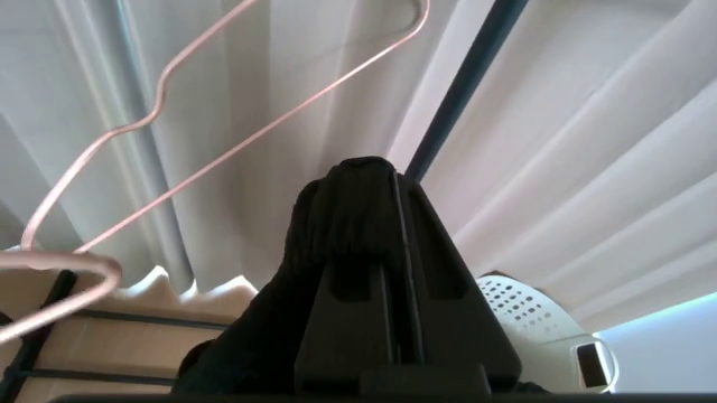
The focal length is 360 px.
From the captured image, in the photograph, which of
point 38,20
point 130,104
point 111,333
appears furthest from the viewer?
point 111,333

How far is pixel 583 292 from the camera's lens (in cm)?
95.3

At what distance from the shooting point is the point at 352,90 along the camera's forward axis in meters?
0.52

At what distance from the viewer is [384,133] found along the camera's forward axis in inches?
22.88

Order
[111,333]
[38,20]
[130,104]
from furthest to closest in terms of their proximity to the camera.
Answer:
[111,333], [130,104], [38,20]

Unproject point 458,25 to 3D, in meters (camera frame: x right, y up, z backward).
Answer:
(0.119, 0.209, -0.419)

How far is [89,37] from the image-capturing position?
17.99 inches

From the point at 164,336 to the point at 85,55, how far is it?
0.80 m

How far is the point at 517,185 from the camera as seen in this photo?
65.3 cm

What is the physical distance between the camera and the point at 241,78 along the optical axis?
52.0cm

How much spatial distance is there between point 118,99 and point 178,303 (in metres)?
0.71

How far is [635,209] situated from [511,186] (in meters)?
0.24

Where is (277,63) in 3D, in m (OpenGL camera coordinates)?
(-0.110, 0.193, -0.493)

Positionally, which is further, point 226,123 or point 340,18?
point 226,123

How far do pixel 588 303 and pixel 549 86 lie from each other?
0.78m

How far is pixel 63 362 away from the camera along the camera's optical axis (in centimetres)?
90.4

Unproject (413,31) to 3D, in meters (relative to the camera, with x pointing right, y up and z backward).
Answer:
(0.068, 0.207, -0.432)

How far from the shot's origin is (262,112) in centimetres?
57.4

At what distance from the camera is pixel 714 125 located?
18.79 inches

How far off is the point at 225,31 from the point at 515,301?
99.1 centimetres

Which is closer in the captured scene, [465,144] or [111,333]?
[465,144]

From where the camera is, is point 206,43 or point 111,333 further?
point 111,333

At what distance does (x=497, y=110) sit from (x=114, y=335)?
1093mm
